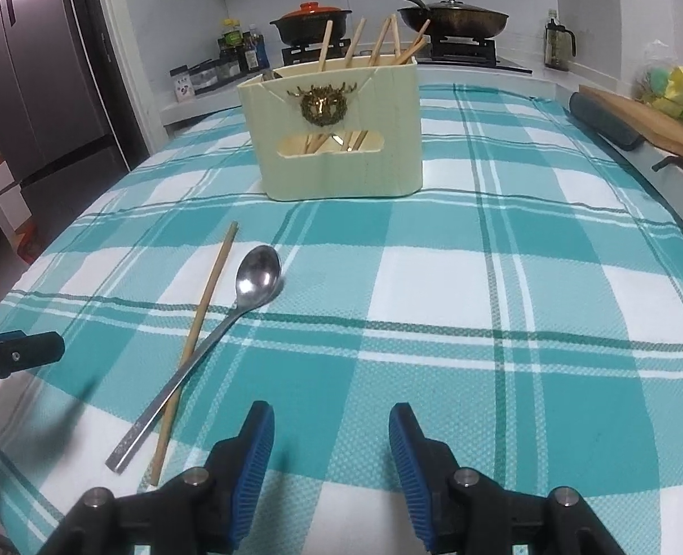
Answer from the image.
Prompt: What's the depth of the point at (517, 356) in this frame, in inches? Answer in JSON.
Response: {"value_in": 6.8}

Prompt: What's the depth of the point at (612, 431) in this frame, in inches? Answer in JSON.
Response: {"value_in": 4.9}

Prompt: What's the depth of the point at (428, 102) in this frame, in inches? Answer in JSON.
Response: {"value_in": 23.4}

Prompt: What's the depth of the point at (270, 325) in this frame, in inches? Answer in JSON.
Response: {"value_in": 8.4}

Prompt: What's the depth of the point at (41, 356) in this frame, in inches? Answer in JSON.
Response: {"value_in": 5.4}

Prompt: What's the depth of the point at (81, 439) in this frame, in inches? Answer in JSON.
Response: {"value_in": 6.1}

